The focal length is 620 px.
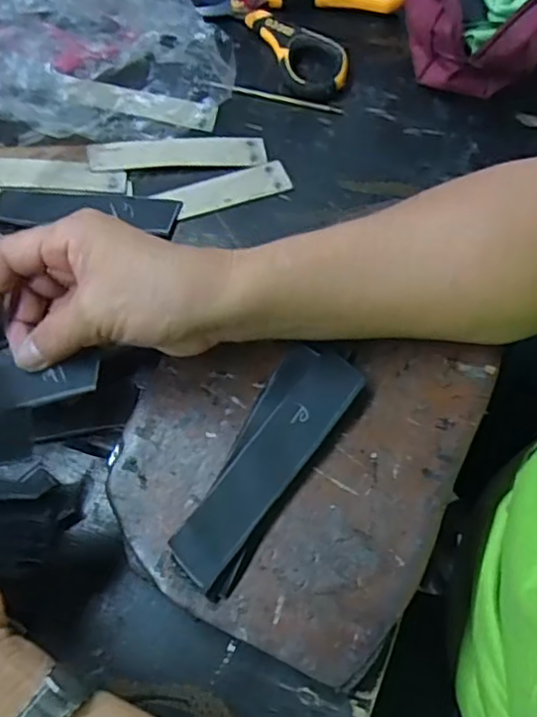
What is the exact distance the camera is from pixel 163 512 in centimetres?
31.6

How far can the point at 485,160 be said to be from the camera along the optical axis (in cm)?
43.5

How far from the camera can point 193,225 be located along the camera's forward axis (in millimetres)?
421

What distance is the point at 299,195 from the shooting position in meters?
0.427

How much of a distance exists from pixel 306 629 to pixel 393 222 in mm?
204

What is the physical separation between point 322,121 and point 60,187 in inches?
7.34

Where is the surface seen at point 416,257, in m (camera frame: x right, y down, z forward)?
(0.071, -0.048, 0.307)

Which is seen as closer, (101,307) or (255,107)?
(101,307)

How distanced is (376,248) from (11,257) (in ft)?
0.590

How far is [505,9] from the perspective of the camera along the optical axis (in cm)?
42.4

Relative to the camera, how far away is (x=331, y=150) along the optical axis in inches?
17.50

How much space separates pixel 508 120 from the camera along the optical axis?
0.446 metres

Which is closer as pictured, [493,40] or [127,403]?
[127,403]

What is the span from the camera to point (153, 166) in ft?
1.440

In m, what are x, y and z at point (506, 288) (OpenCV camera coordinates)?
(0.116, -0.033, 0.310)

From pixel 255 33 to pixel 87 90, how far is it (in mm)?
132

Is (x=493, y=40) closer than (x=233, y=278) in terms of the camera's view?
No

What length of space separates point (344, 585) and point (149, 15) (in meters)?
0.383

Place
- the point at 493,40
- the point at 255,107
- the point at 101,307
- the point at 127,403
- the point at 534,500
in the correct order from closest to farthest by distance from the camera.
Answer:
1. the point at 101,307
2. the point at 534,500
3. the point at 127,403
4. the point at 493,40
5. the point at 255,107

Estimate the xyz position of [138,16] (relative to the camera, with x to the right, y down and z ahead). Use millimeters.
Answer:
(-87, -225, 440)

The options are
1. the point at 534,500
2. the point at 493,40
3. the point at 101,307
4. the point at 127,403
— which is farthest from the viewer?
the point at 493,40

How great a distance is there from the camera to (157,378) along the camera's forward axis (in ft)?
1.158

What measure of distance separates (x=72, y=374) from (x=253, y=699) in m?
0.189
